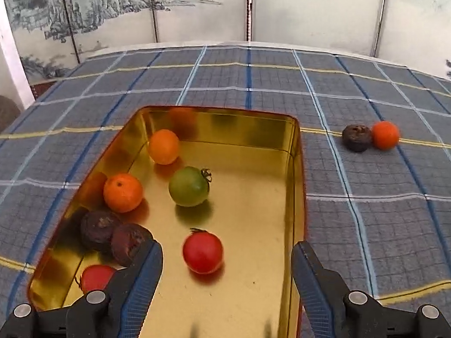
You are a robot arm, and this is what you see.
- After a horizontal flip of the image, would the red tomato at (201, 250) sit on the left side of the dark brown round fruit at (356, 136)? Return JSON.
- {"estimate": "no"}
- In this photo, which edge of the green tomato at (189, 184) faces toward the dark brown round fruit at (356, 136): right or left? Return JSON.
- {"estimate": "right"}
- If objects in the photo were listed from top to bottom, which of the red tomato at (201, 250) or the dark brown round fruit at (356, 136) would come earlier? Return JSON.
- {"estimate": "the dark brown round fruit"}
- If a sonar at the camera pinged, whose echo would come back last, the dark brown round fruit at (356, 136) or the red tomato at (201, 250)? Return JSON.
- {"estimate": "the dark brown round fruit"}
